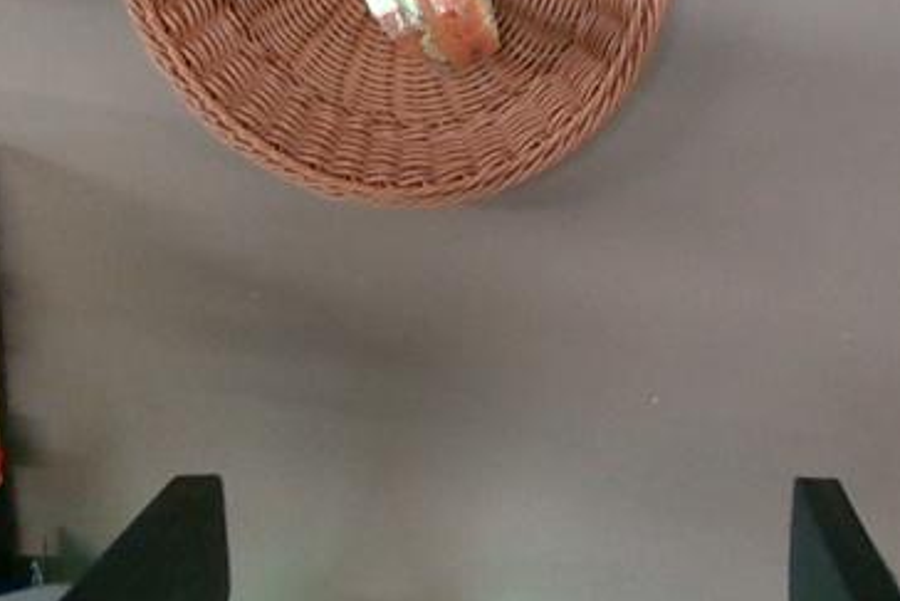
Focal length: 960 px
In which direction, left or right, would the basket near (199, 45) travel across the frame if it were taken away from the middle?
=> Left.
After spinning the image a full circle, would the basket near (199, 45) lie left or right of centre?
=> Left.
